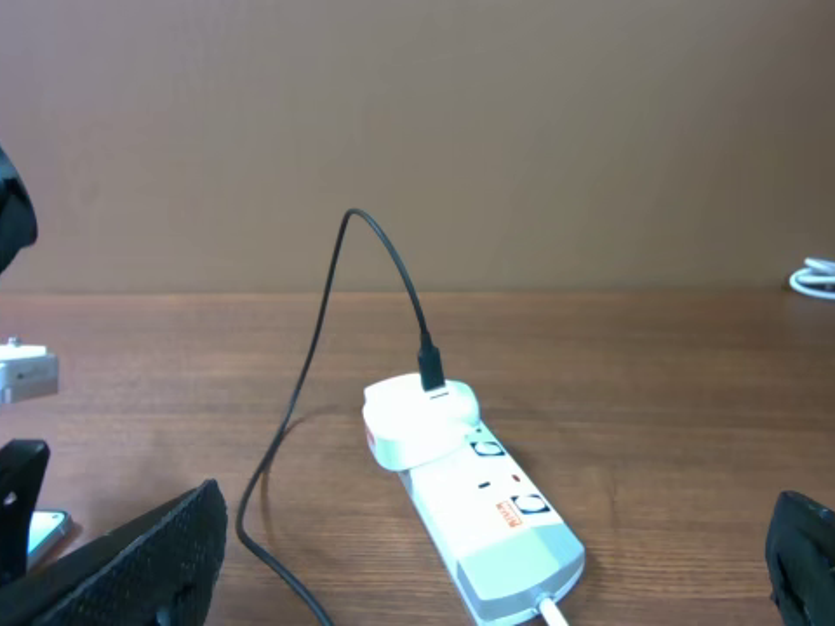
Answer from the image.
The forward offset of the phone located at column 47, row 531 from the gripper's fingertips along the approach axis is 17 cm.
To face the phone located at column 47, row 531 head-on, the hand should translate 26 cm left and 18 cm down.
